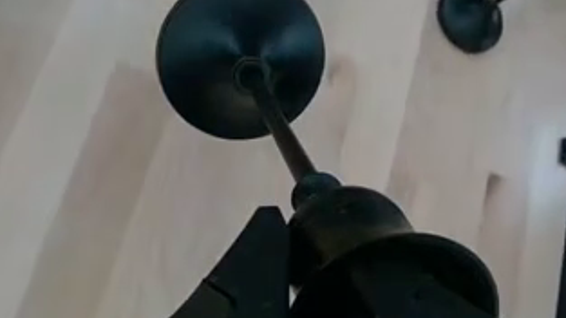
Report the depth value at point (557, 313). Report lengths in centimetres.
53.0
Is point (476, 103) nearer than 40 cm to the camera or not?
no
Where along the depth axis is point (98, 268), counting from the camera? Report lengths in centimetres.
38.8
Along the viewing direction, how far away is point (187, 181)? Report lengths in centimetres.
42.2
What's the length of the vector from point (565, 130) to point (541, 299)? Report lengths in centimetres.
16.1
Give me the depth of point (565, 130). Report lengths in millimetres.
573
